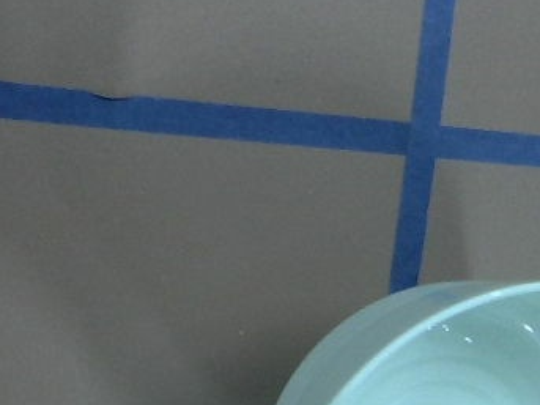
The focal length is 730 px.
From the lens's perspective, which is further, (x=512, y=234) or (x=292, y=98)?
(x=512, y=234)

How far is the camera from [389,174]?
0.726 ft

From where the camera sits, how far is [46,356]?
0.204m

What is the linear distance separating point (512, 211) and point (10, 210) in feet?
0.497

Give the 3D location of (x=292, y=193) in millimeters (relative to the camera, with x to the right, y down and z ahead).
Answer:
(6, -3, 214)

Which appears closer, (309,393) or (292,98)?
(309,393)

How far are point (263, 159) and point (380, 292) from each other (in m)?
0.055

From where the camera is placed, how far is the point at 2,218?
19.4cm

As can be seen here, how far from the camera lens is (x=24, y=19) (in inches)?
7.32

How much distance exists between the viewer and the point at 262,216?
21.3 centimetres

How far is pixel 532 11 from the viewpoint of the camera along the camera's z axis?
0.739 feet

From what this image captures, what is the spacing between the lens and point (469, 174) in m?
0.229

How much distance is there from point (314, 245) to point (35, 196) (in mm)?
81

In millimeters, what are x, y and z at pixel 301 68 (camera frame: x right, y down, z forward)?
(9, -38, 209)

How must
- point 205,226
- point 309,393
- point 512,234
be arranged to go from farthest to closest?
point 512,234
point 205,226
point 309,393

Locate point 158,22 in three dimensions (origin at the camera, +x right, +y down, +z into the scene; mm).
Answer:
(-30, -49, 195)

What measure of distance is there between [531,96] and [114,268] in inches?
5.37

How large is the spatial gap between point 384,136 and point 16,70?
0.107 metres

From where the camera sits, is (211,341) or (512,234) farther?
(512,234)

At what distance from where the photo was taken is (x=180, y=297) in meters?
0.211

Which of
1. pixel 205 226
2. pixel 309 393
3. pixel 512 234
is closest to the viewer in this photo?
pixel 309 393

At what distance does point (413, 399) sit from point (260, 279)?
54 millimetres

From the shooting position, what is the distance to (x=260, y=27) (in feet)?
0.667
